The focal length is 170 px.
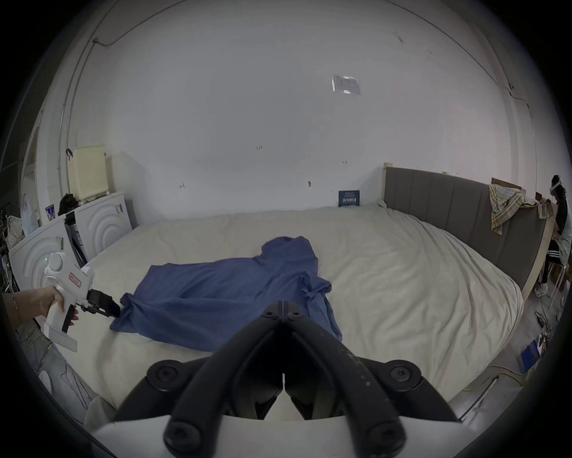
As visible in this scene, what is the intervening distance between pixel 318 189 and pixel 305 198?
4.59 inches

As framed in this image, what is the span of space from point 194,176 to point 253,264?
3.165ft

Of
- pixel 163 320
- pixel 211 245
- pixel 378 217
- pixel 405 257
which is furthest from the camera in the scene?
pixel 378 217

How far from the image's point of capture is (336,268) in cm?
49.8

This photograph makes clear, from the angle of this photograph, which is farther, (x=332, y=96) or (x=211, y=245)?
(x=332, y=96)

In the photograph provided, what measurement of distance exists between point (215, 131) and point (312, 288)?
1.187 metres

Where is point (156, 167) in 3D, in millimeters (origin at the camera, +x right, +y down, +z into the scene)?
(-1057, -509, 1052)

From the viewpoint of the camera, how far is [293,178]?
115.8cm

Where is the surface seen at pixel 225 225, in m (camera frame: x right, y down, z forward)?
(-0.347, -0.023, 0.920)

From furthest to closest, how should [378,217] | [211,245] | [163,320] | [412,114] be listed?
[412,114]
[378,217]
[211,245]
[163,320]

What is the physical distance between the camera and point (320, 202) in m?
1.225

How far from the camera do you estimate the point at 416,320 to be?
0.894 feet

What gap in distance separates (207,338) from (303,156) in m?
1.140

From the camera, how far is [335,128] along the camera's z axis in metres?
1.036

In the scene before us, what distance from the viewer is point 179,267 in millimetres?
519

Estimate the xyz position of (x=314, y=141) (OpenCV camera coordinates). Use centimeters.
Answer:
(19.6, -61.2, 106.9)

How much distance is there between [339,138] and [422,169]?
865 mm

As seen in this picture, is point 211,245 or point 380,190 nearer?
point 211,245

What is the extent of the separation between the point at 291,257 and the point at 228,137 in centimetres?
98.0

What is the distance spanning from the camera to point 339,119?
1.010m

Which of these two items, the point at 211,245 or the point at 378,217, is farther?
the point at 378,217

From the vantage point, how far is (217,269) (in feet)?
1.653

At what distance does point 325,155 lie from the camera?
1106 mm
